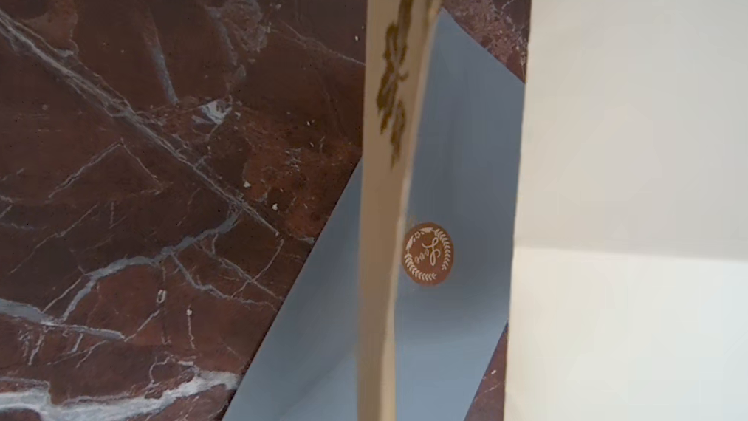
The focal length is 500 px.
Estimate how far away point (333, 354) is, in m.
0.23
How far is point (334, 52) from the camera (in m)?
0.24
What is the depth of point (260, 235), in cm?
22.5
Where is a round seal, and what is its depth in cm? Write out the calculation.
Position in the image: (430, 253)
Endpoints: (422, 284), (434, 224)
Size in the image = √((434 − 422)² + (284 − 224)²) = 61 px
Physical size ≈ 2.9 cm
Depth = focal length × physical size ÷ size in the image = 500 × 2.9 ÷ 61 = 23.8 cm
